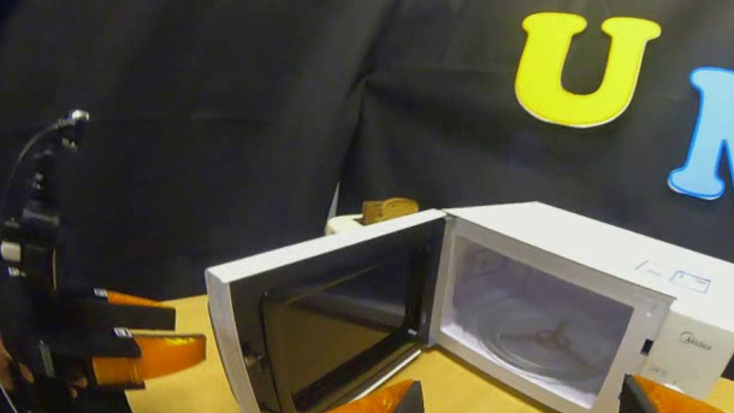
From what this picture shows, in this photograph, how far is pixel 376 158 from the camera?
1.13 metres

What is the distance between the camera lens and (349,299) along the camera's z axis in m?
0.40

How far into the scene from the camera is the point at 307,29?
1.13m

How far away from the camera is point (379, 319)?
0.47 meters

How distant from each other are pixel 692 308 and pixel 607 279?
0.10 meters

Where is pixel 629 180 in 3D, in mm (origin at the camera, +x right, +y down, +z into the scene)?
(501, -66, 619)

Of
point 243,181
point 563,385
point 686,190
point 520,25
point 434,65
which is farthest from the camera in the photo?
point 243,181

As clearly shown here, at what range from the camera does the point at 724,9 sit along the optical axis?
1.415ft

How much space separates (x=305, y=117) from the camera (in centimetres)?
121.9

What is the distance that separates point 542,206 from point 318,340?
1.670 ft

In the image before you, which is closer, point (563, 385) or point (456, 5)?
point (563, 385)

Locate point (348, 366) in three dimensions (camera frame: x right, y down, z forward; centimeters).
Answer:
(-3.6, 21.0, 42.8)

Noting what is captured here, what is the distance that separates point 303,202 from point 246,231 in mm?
236

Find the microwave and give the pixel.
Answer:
(591,313)

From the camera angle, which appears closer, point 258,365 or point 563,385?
point 258,365

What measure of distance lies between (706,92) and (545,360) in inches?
24.98

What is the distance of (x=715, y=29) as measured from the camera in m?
0.46

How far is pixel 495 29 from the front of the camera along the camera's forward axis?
861mm
